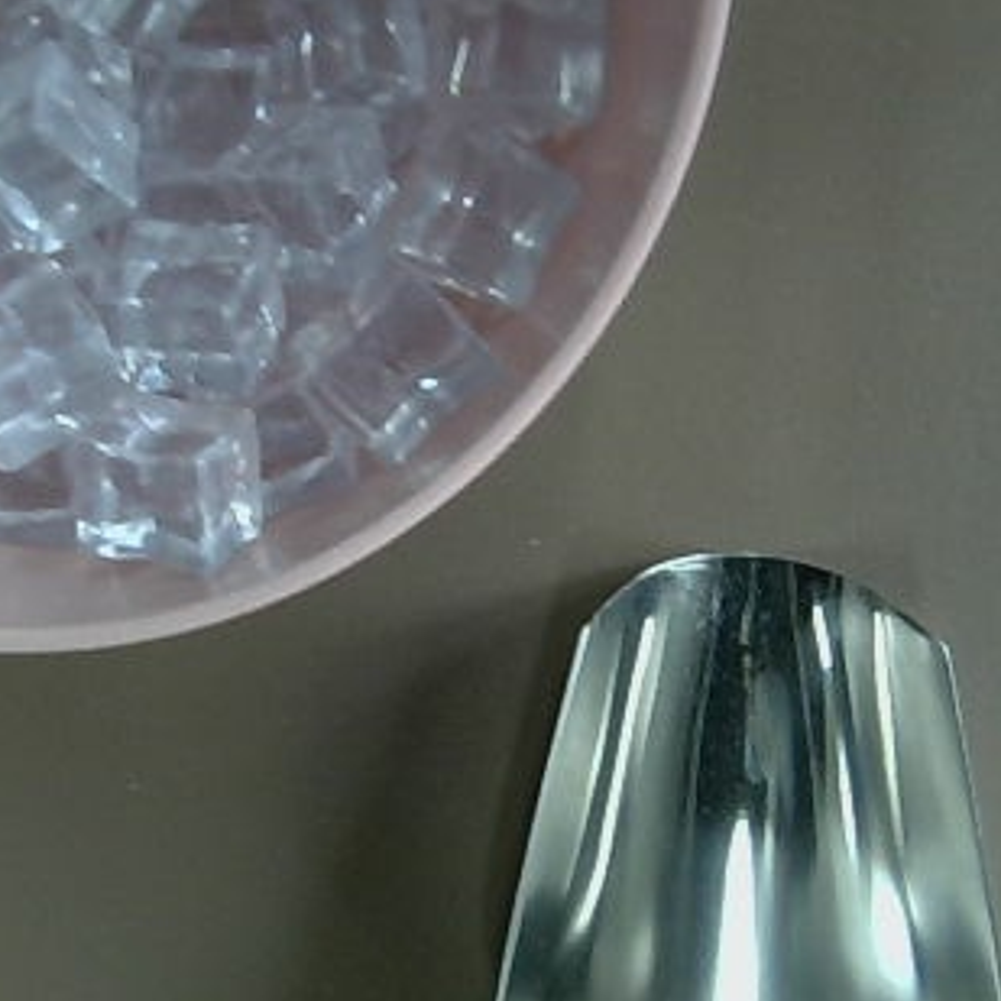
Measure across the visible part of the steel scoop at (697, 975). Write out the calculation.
Actual span ≈ 9.5 cm
Opposite edges: (503, 975), (999, 975)
Span in the image = 999 − 503 = 496 px
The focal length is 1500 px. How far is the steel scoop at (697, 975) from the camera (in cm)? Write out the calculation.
Distance = focal length × actual span ÷ span in the image = 1500 × 9.5 ÷ 496 = 28.7 cm
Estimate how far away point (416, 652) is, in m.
0.312
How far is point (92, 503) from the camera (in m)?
0.238
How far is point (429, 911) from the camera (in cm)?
32.1
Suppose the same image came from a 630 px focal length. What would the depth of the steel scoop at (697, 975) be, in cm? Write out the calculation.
Distance = focal length × actual span ÷ span in the image = 630 × 9.5 ÷ 496 = 12.1 cm
